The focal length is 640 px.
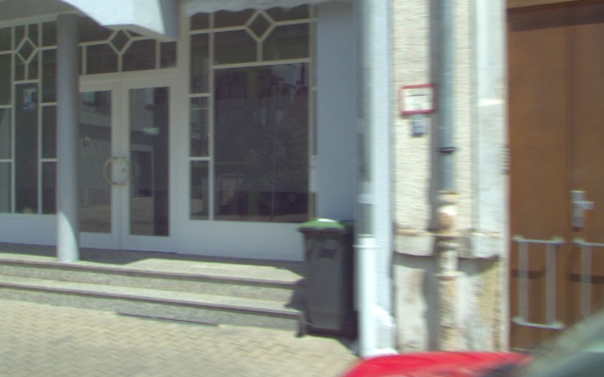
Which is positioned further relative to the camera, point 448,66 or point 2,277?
point 2,277

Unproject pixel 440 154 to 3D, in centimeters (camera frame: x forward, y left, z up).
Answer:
(474, -97, 24)

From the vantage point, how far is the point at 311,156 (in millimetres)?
6862

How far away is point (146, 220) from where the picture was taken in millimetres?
11389

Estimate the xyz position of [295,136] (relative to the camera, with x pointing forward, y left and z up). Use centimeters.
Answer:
(694, 9, 54)

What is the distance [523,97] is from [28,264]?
5206 millimetres

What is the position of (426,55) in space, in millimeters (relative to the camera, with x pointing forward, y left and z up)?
(4794, -891, 931)

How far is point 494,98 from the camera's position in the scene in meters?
4.63

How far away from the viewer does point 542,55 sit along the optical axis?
15.3 feet

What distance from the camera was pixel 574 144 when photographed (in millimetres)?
4607

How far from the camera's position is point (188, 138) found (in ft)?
24.1

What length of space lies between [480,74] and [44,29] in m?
5.88

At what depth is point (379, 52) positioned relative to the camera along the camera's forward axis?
193 inches

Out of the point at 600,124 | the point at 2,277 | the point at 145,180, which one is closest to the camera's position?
the point at 600,124

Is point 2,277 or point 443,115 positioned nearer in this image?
point 443,115

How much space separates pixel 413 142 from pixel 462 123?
361mm

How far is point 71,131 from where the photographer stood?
21.9ft

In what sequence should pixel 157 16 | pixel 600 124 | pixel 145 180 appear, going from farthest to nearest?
pixel 145 180
pixel 157 16
pixel 600 124

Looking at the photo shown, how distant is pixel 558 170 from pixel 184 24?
4444 millimetres

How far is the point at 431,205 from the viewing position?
4798 mm

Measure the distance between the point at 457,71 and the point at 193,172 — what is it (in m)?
3.64

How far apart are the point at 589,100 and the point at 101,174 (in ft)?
18.1

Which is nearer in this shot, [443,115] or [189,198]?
[443,115]
